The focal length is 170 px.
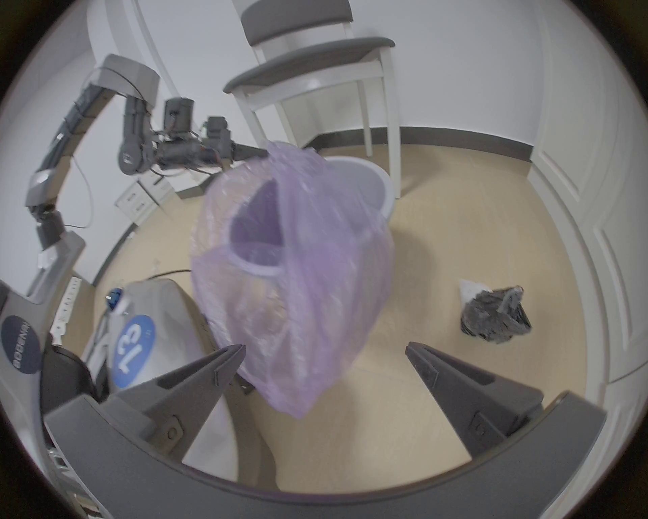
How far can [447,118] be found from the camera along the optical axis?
1.862 feet

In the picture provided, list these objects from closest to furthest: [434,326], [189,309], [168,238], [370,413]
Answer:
1. [189,309]
2. [370,413]
3. [434,326]
4. [168,238]

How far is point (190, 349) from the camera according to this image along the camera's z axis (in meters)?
0.146

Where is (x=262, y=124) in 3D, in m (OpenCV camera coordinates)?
(-0.291, -0.637, 0.672)

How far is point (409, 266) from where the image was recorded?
14.97 inches

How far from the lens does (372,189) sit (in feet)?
0.760

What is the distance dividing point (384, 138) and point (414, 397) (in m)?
1.052

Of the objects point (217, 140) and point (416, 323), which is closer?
point (217, 140)

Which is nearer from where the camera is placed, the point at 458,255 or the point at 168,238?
the point at 458,255

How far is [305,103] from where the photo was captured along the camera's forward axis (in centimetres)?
75.1

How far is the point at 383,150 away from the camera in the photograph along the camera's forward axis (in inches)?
29.81

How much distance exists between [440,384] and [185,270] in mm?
854

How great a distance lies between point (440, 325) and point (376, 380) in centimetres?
16.0

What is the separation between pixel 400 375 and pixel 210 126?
1.831ft

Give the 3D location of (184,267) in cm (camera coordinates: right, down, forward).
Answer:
(-61.8, 3.4, 64.5)

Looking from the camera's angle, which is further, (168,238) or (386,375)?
(168,238)

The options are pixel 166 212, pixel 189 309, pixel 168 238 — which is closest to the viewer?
pixel 189 309

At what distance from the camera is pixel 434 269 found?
1.170 ft

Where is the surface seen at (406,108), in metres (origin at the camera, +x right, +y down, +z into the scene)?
(0.390, -0.717, 0.616)

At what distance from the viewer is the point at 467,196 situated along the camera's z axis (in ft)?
1.485

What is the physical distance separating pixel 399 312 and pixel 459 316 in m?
0.126

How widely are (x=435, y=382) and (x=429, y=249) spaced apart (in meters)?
0.396

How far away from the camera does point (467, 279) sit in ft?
1.041
